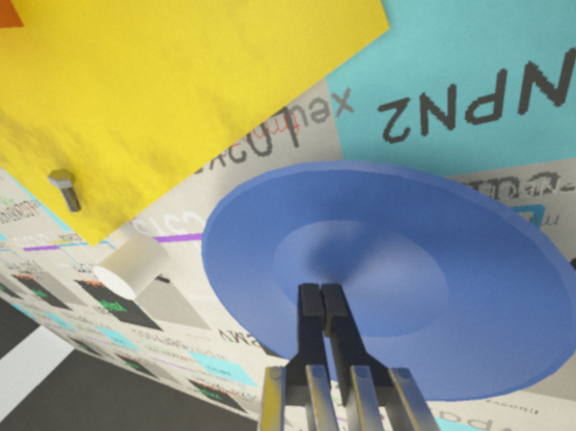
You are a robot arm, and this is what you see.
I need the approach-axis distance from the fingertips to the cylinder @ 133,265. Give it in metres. Still 0.042 m.
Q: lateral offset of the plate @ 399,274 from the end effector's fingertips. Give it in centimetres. 3.7 cm right or so.
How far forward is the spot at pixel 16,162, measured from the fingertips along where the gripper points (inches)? 3.8 in forward.
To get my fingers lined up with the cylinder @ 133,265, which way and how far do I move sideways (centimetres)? Best guess: 12.7 cm left.
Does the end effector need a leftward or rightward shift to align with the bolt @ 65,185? I'm going with left.
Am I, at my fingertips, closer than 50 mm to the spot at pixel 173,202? no
